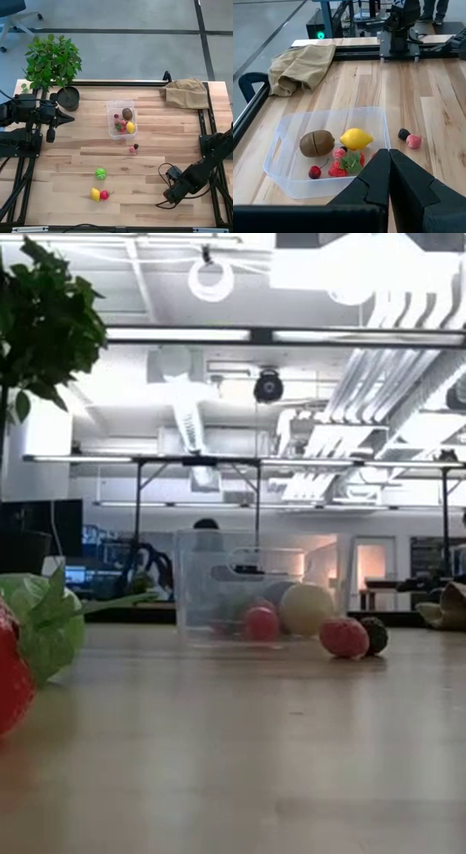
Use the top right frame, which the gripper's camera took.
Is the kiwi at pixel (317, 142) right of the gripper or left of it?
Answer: left
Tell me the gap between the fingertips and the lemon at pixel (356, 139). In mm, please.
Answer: 320 millimetres
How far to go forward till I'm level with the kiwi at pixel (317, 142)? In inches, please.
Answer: 11.4 inches
